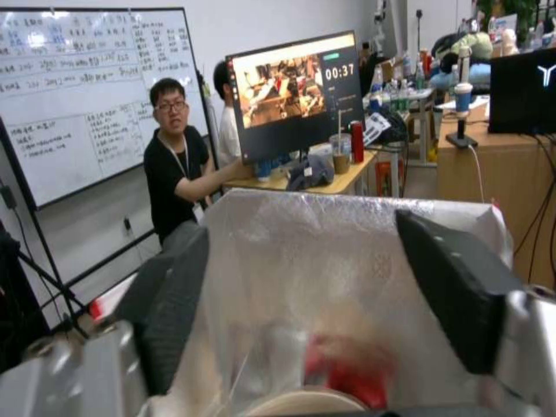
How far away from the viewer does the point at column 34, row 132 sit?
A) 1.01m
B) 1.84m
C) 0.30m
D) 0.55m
B) 1.84m
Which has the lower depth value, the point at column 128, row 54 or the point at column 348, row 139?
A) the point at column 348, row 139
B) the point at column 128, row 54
A) the point at column 348, row 139
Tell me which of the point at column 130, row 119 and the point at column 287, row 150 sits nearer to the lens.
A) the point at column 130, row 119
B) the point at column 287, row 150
B) the point at column 287, row 150
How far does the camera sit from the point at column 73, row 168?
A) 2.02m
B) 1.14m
A) 2.02m
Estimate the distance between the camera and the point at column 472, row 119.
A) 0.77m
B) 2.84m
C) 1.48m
C) 1.48m
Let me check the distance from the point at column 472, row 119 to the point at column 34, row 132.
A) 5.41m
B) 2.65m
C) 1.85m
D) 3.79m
B) 2.65m
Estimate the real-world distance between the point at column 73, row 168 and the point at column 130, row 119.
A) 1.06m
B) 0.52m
B) 0.52m
